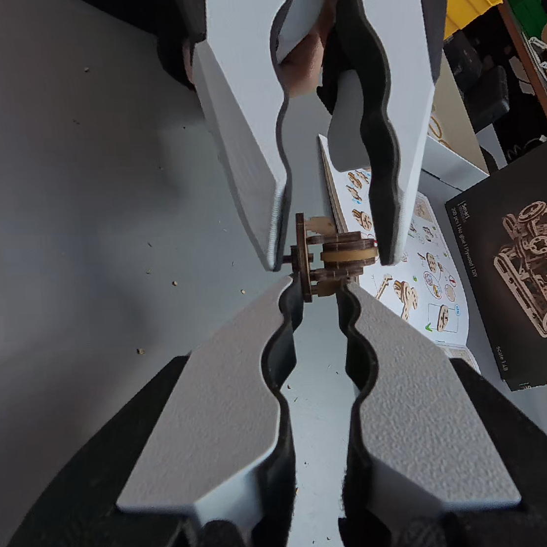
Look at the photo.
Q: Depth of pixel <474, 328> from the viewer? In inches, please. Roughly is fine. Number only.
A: 13
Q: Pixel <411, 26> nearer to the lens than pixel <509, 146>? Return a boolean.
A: True
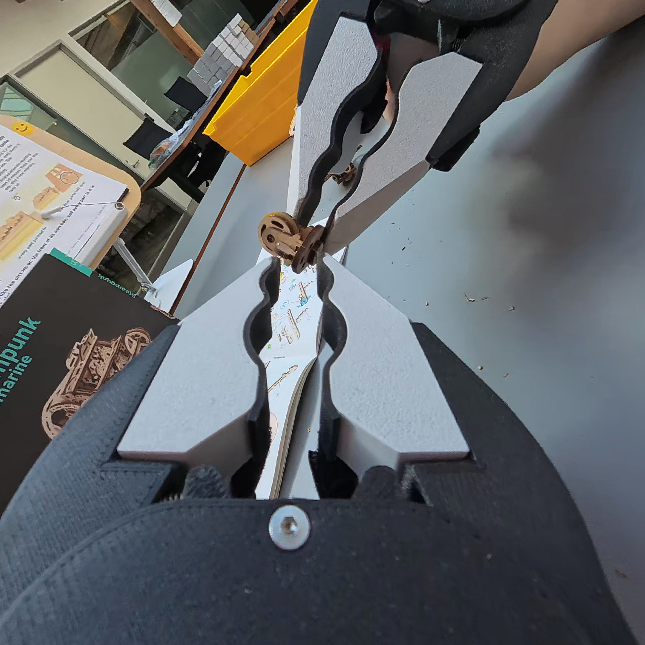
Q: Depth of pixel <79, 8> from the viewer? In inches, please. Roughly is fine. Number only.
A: 161
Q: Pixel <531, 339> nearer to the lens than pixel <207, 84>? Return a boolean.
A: True
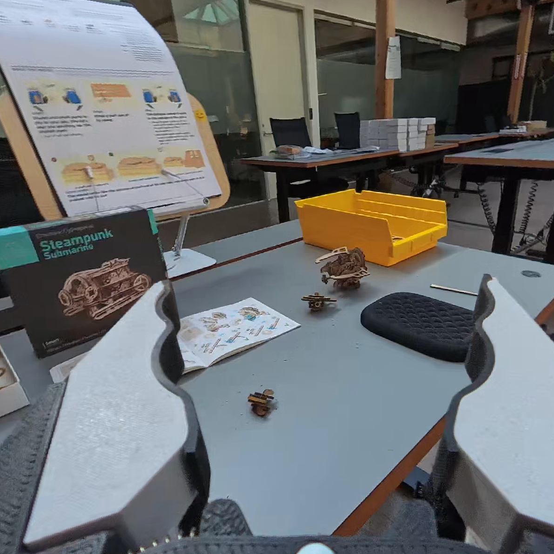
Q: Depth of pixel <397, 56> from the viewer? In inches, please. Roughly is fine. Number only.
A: 184
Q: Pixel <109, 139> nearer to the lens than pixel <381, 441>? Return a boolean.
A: False
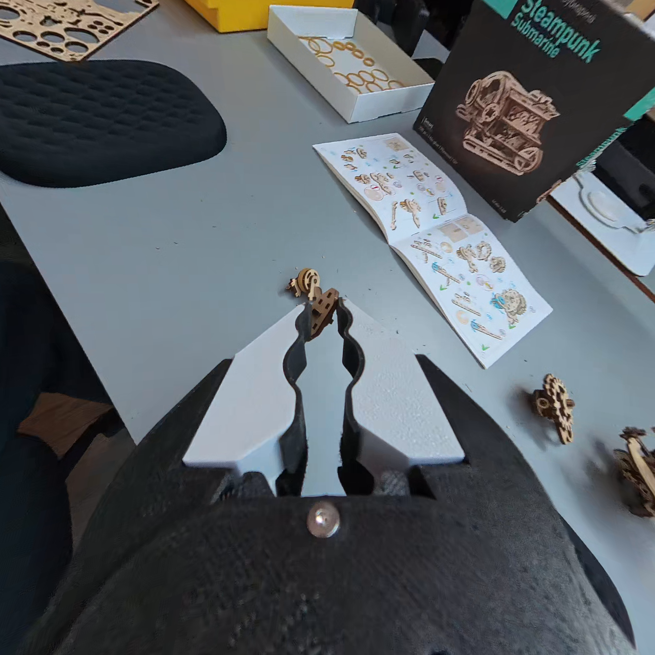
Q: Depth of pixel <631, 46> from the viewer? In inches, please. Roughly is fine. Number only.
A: 9
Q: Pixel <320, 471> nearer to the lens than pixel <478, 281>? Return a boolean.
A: True
